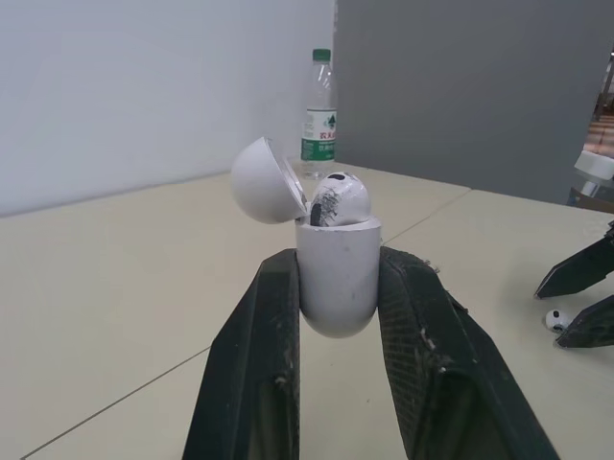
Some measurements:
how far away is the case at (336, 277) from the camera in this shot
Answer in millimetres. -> 81 millimetres.
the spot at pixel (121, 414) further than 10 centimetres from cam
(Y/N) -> Y.
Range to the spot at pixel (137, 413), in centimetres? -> 21.2 centimetres.
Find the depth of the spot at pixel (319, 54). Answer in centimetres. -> 63.9 centimetres.
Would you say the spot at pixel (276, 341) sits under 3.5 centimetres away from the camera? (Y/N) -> N.
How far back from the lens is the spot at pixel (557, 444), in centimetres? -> 19.4 centimetres.
